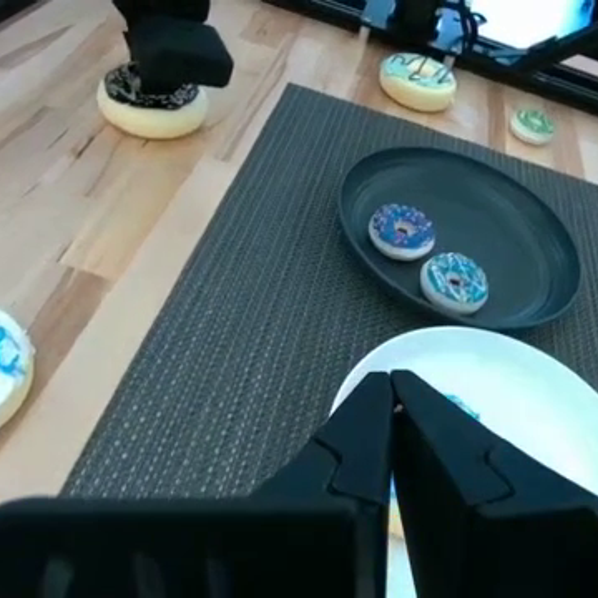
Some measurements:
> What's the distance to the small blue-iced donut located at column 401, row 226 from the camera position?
Its depth is about 401 millimeters.
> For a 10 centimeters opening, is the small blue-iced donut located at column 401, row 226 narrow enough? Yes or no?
yes
